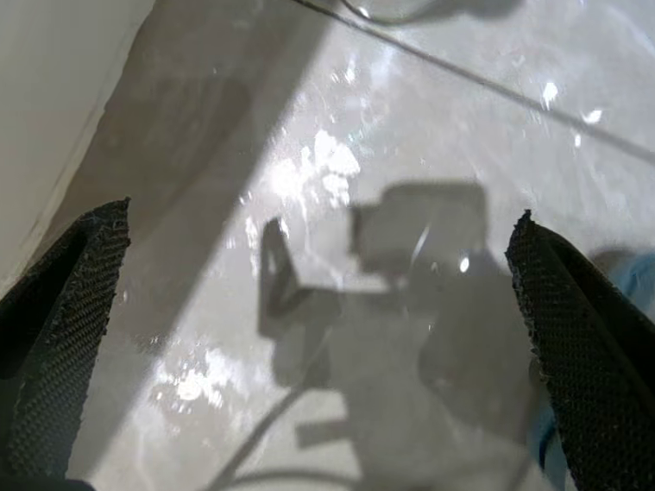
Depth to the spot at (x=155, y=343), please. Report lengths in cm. Around 29 cm.
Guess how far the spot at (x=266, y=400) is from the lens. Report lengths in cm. Around 29 cm.
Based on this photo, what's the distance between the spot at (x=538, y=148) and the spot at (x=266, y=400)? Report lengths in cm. Around 19 cm.
